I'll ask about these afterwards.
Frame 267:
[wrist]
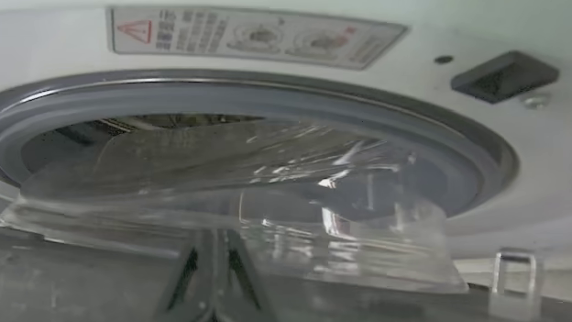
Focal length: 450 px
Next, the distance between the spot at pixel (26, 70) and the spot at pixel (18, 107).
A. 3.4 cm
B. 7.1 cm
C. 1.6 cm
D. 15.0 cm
A. 3.4 cm
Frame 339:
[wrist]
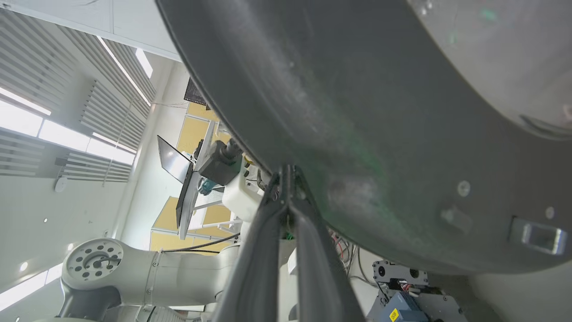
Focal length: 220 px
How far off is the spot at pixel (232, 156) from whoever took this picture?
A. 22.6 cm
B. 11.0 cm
A. 22.6 cm
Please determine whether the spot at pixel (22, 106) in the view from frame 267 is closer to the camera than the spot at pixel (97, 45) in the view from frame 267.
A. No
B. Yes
A. No
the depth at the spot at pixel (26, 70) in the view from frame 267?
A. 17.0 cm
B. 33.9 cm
A. 17.0 cm
